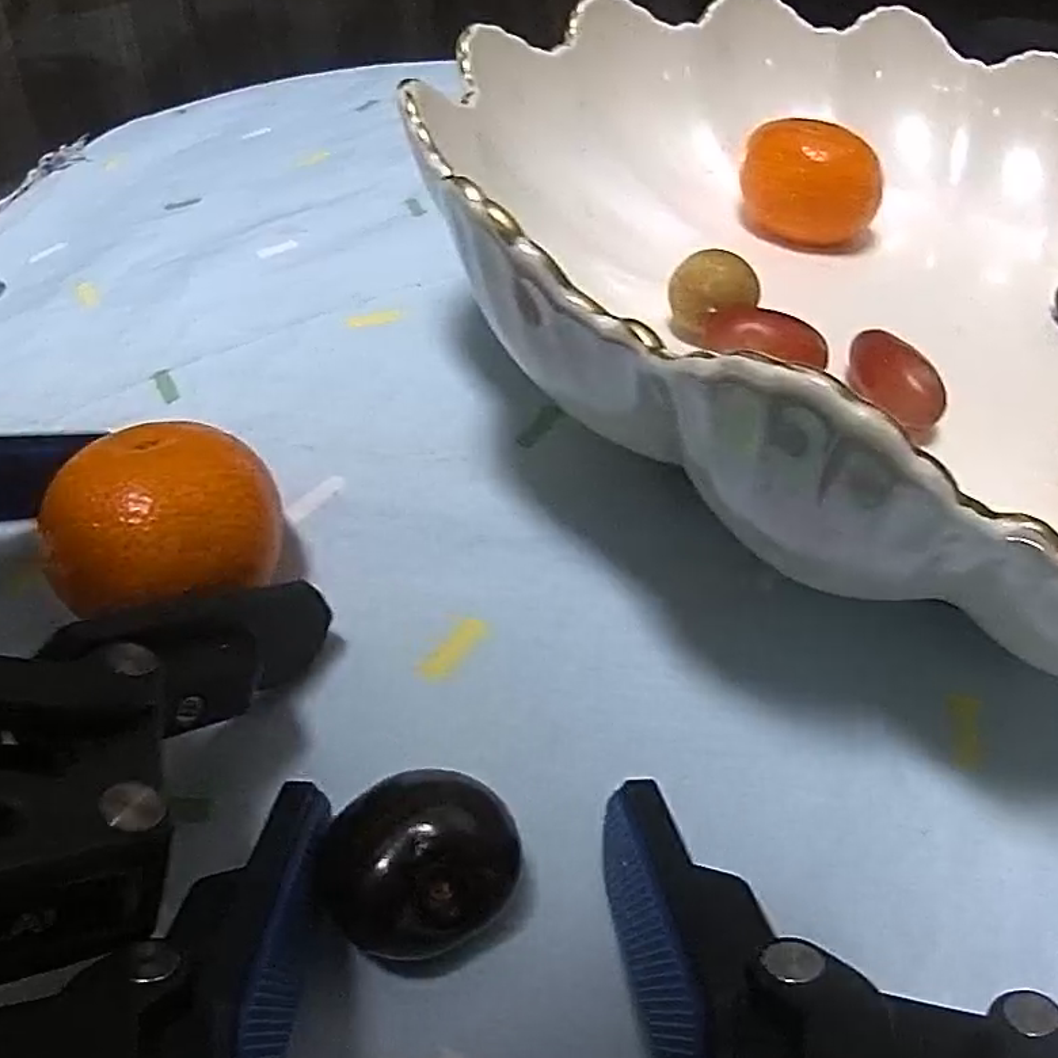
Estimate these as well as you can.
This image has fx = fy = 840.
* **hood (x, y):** No hood in this image.
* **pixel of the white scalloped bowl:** (928, 526)
